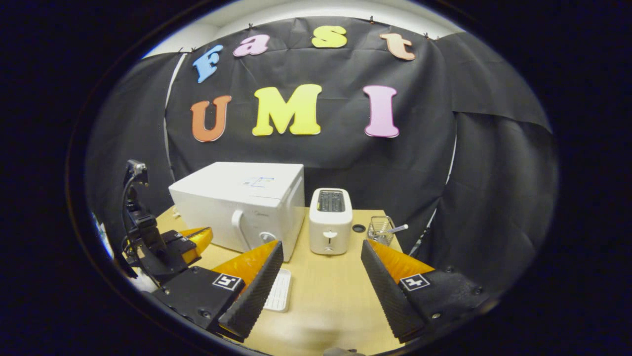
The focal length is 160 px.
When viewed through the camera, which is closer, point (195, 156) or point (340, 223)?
point (340, 223)

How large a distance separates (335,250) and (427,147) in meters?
0.72

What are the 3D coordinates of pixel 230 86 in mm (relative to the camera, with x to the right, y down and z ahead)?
(-523, -638, 643)

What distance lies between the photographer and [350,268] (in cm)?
40.3

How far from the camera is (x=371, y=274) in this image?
103 mm

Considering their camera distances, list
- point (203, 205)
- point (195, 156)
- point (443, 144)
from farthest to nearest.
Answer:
point (195, 156) > point (443, 144) > point (203, 205)

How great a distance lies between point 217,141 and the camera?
764 millimetres

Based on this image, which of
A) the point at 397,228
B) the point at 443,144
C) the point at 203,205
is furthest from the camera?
the point at 443,144

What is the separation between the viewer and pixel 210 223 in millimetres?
366

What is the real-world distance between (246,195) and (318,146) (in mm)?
501

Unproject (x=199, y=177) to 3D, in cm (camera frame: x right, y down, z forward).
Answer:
(-42.2, -2.1, 43.4)

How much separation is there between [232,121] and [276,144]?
312 millimetres

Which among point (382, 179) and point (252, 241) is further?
point (382, 179)

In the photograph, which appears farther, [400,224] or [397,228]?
[400,224]

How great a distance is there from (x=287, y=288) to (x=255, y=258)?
31.2 centimetres

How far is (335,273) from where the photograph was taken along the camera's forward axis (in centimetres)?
38.5

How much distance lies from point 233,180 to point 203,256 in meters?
0.32

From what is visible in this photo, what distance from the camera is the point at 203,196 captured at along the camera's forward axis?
0.33 metres

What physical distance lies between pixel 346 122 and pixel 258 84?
0.55 m

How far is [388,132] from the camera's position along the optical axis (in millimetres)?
666

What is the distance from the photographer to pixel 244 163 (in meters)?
0.60

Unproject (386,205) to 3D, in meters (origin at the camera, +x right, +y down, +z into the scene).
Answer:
(0.375, 0.149, 0.823)

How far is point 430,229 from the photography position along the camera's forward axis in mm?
861
